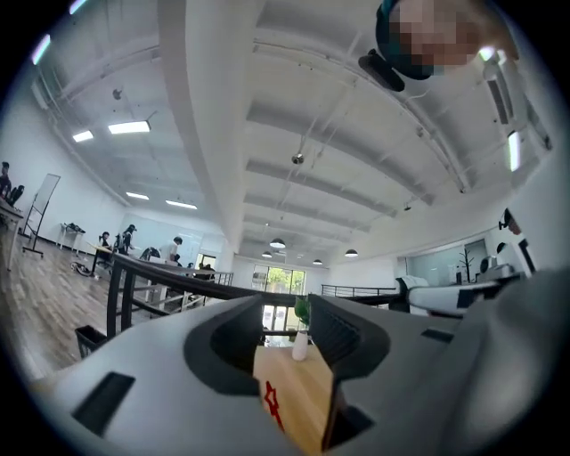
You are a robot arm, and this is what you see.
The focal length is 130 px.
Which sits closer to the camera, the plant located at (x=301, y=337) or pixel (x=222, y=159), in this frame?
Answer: Between the plant located at (x=301, y=337) and pixel (x=222, y=159), the one more in the foreground is the plant located at (x=301, y=337).
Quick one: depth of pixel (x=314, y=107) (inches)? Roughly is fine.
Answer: The depth of pixel (x=314, y=107) is 69 in.
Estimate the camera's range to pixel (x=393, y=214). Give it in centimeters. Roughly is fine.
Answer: The z-distance from the camera to pixel (x=393, y=214) is 411 cm.
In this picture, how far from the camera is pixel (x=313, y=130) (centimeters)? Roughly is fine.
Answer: From the viewpoint of this photo, pixel (x=313, y=130) is 217 cm away.
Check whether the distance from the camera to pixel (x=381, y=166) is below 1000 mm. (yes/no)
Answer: no
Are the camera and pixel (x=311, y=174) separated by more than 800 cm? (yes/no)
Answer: no
